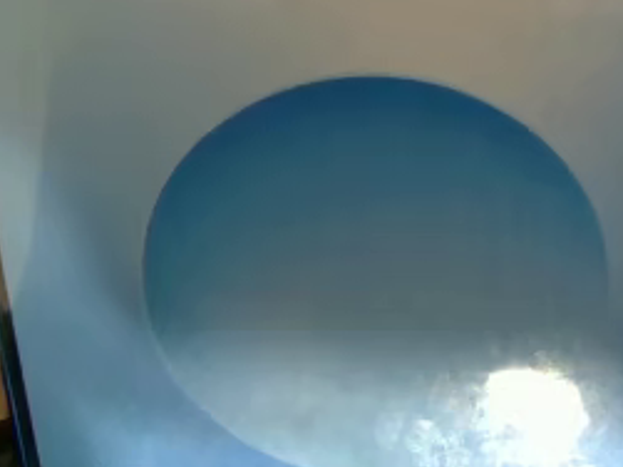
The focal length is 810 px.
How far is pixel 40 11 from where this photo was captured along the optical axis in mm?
66

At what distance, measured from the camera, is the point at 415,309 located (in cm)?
7.5

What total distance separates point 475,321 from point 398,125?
21 millimetres

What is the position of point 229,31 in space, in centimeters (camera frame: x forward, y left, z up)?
(6.5, 0.7, 1.6)

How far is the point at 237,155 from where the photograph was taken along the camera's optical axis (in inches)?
2.76

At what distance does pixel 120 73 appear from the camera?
0.222ft

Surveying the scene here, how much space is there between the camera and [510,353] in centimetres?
7.7

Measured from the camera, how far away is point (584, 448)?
0.267 feet

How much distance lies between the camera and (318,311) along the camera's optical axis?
0.08 metres

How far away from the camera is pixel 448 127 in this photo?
67mm

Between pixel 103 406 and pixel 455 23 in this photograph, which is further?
pixel 103 406

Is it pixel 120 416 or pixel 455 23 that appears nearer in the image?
pixel 455 23

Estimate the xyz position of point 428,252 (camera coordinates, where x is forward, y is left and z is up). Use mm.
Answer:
(73, -11, -2)

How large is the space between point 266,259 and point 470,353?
0.02 metres

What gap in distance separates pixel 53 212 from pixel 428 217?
0.110ft

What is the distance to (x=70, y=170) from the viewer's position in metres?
0.07

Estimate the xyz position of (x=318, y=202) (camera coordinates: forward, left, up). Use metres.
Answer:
(0.071, -0.001, 0.003)

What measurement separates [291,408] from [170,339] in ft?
0.05

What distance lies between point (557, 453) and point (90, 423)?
48 mm

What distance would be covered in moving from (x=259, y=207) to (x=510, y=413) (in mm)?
33
